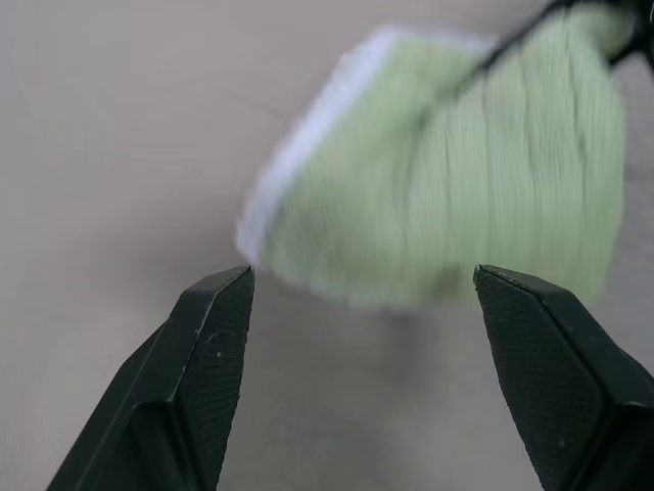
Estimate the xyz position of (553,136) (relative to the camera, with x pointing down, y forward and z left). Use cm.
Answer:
(-3.3, 11.8, -6.7)

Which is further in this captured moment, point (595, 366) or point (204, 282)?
point (204, 282)

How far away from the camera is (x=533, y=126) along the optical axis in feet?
0.40

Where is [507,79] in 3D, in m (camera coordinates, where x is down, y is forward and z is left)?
(-0.054, 0.129, -0.058)

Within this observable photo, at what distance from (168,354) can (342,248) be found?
0.05 m

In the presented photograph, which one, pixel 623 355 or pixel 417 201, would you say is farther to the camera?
pixel 417 201

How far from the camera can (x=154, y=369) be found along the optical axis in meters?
0.06

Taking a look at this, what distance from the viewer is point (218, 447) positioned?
0.07 meters

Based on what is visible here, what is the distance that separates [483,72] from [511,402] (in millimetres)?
106

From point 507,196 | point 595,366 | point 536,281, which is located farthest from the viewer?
point 507,196

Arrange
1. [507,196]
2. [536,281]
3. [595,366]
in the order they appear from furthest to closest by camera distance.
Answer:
[507,196]
[536,281]
[595,366]

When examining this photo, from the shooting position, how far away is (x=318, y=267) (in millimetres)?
105

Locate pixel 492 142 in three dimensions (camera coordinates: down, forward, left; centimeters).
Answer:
(-3.1, 12.0, -5.0)

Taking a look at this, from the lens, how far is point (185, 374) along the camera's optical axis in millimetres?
61

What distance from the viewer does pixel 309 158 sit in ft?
0.36

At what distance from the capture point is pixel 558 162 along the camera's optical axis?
0.12 meters

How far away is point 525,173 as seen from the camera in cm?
11.6

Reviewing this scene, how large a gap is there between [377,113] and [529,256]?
62 millimetres

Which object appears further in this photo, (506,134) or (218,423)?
(506,134)

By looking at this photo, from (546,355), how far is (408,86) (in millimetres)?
98

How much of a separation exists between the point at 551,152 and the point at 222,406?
11.1 centimetres

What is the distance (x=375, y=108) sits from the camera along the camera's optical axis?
0.417 feet

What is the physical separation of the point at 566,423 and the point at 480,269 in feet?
0.13
